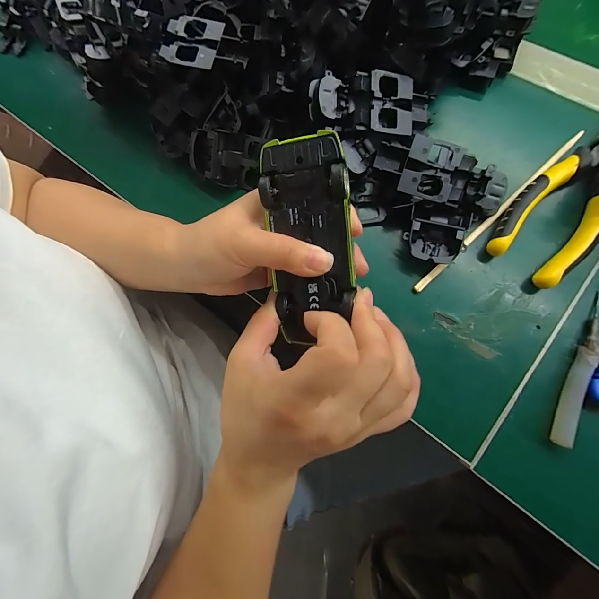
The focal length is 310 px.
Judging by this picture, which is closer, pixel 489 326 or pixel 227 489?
pixel 227 489

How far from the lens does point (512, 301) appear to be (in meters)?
0.234

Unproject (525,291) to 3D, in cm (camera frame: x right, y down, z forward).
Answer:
(16.9, -0.6, 23.6)

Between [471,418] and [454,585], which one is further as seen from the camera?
[454,585]

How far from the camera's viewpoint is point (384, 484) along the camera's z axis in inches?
16.00

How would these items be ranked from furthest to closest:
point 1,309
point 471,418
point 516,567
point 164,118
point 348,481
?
1. point 516,567
2. point 348,481
3. point 164,118
4. point 471,418
5. point 1,309

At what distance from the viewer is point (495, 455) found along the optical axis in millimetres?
213

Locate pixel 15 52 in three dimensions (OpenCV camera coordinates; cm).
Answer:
(-33.3, -29.0, 34.8)

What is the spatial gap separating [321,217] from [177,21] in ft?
0.697

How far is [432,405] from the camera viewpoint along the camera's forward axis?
0.738 feet

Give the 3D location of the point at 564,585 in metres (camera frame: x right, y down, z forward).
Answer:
(0.305, 0.329, 0.378)

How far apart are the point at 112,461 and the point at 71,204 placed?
0.709 ft

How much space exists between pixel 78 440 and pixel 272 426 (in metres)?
0.110

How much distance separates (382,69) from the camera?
0.227 m

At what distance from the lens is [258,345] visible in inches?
7.66

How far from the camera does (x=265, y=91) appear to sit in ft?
0.799

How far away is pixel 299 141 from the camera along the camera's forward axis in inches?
7.12

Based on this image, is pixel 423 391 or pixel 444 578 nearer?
pixel 423 391

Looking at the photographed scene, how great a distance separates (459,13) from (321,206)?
0.586ft

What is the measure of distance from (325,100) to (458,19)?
106 millimetres

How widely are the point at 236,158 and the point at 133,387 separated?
0.197 metres

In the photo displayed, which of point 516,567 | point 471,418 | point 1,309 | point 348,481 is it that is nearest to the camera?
point 1,309

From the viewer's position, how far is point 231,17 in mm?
244
